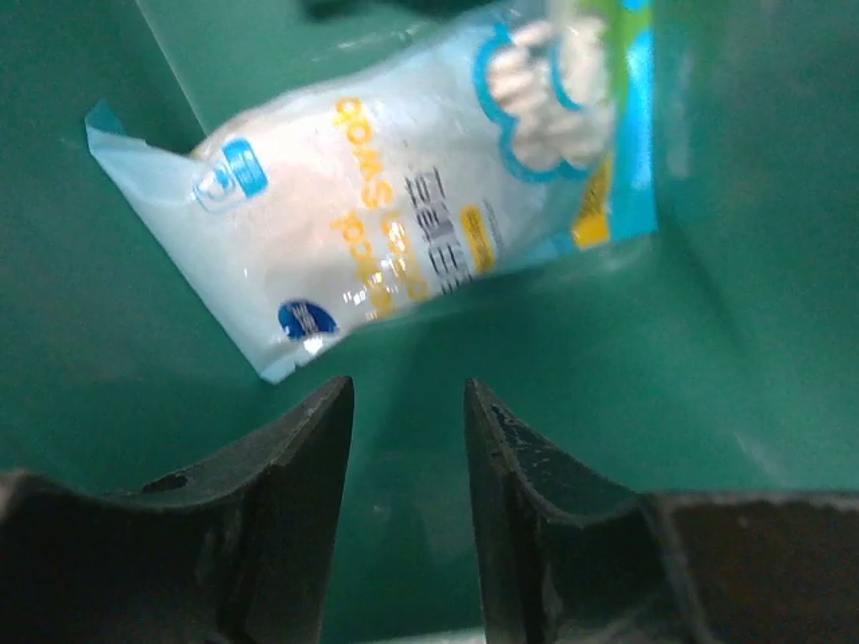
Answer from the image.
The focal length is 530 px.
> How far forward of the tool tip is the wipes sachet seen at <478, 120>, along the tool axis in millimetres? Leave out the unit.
50
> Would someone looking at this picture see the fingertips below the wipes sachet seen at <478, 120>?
yes
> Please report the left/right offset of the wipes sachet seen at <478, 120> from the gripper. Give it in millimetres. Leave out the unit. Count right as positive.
+12
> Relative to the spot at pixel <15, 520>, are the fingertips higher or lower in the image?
higher
